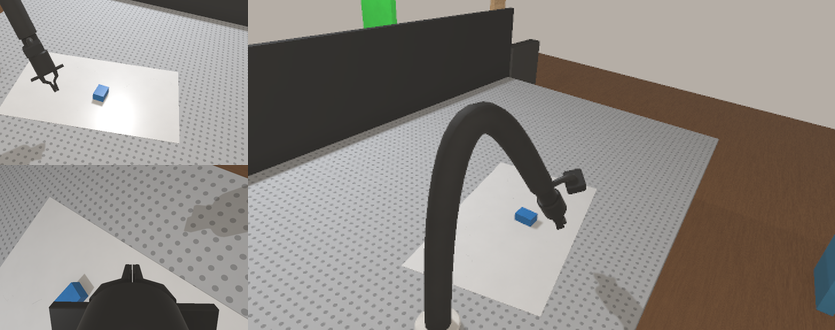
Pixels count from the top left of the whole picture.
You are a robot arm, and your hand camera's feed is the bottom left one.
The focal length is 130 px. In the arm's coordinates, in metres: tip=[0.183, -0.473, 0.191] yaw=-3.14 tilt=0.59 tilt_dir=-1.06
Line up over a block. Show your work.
Block: pixel (73, 293)
Going straight down, the gripper lands at: (151, 275)
Offset right in the picture ≈ -0.147 m
Offset up in the picture ≈ -0.034 m
Picture right, in the arm's axes = (cos(yaw), sin(yaw)) = (cos(-3.14), sin(-3.14)) = (-1.000, -0.002)
Picture up, in the arm's axes = (-sin(yaw), cos(yaw)) = (0.002, -1.000)
Move = offset right × picture right + offset up × picture up = -0.147 × (-1.000, -0.002) + (-0.034) × (0.002, -1.000) = (0.147, 0.034) m
New position = tip + move = (0.183, -0.473) + (0.147, 0.034) = (0.330, -0.439) m
Distance to move = √(0.147² + 0.034²) = 0.151 m
Lined up to begin with (within 0.02 m)? 0.151 ≥ 0.02, so no
